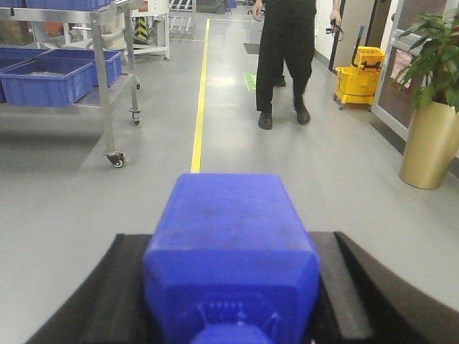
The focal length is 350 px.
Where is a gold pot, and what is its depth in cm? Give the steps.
Pixel: (429, 143)
Edge pixels: (423, 188), (442, 103)
Apparent size = √((442 - 423)² + (188 - 103)²) = 87 px
True size ≈ 49.2 cm
Depth = focal length × true size / apparent size = 350 × 49.2 / 87 = 197.9 cm
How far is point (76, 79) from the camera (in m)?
1.898
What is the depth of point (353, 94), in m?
3.084
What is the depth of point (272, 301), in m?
0.076
